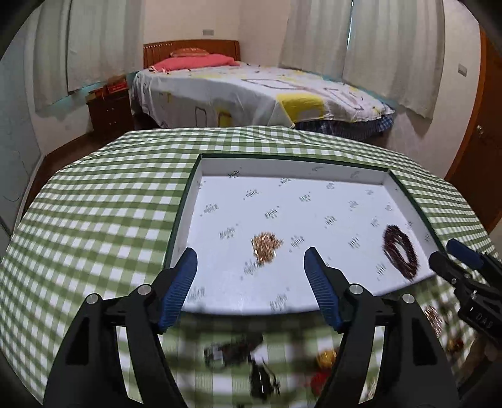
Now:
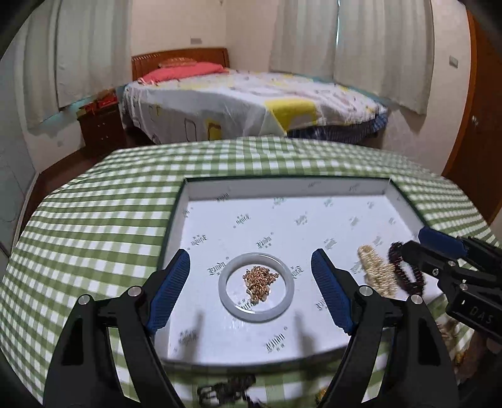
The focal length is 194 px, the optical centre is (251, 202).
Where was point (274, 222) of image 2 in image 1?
[280, 198]
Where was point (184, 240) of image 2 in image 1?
[197, 207]
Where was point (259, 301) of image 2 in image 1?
[264, 262]
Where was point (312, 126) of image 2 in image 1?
[319, 120]
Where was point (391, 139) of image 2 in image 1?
[396, 140]
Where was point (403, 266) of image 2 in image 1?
[398, 247]
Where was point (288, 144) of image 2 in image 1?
[295, 134]
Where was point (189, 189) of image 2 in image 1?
[202, 164]
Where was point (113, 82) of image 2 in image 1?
[125, 68]
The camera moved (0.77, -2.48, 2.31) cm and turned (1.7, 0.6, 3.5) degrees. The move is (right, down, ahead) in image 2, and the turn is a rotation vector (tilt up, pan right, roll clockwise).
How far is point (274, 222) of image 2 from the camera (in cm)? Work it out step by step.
Match in image 1: (280, 198)
Lens distortion: small
Without the rotation = (280, 198) rotated by (-1.7, -0.6, -3.5) degrees = (278, 202)
Parallax in y = 202 - 222 = -20 px
Pixels from centre = 202 - 202 = 0 px
Depth = (focal length × move down - pixels from centre × move ahead) / parallax = (194 × (-2.48) - 0 × 2.31) / (-20) = (-481.12 - 0) / (-20) = -481.12 / (-20) = 24.1 cm
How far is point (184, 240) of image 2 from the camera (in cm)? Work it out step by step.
Match in image 1: (197, 207)
Lens distortion: small
Without the rotation = (197, 207) rotated by (-1.7, -0.6, -3.5) degrees = (195, 216)
Parallax in y = 216 - 240 = -24 px
Pixels from centre = 216 - 202 = 14 px
Depth = (focal length × move down - pixels from centre × move ahead) / parallax = (194 × (-2.48) - 14 × 2.31) / (-24) = (-481.12 - 32.34) / (-24) = -513.46 / (-24) = 21.4 cm
